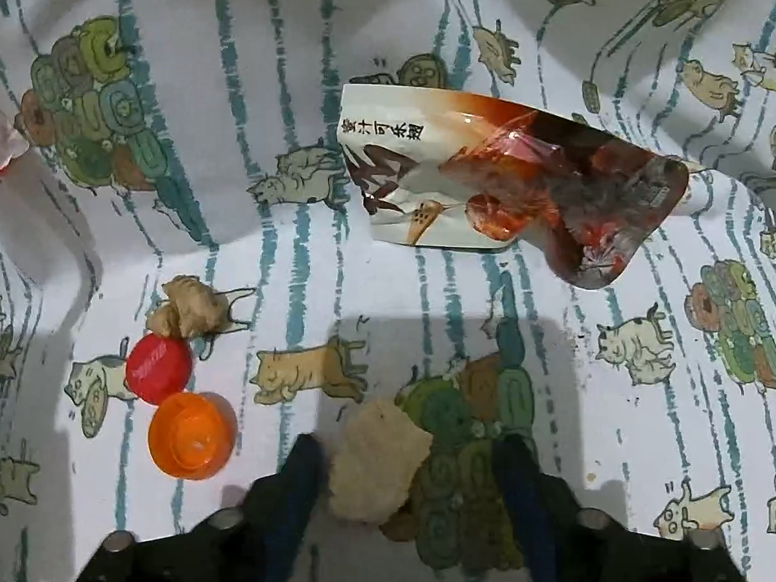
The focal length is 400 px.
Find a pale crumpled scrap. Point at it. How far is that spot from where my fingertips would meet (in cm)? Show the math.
Where the fingertips would meet: at (412, 449), depth ≈ 12.9 cm
Pale crumpled scrap: at (378, 467), depth ≈ 12.1 cm
Forward = object depth - fingertip depth = 12.1 - 12.9 = -0.8 cm
Right of the fingertips ≈ -1.1 cm
Down from the fingertips ≈ 0.4 cm
Distance = √(forward² + right² + down²) = √((-0.8)² + (-1.1)² + 0.4²) = 1.4 cm
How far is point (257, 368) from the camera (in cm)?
14.2
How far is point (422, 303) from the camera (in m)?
0.154
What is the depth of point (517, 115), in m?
0.102
